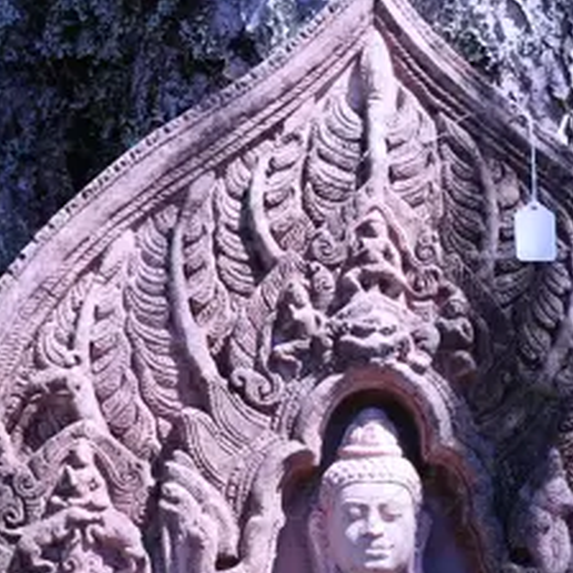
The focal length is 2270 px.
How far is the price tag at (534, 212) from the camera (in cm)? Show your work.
Edges: (529, 114), (545, 263)
Actual size ≈ 10.3 cm
Size in the image = √((545 − 529)² + (263 − 114)²) = 150 px
Distance from the camera = focal length × actual size ÷ size in the image = 2270 × 10.3 ÷ 150 = 155.9 cm
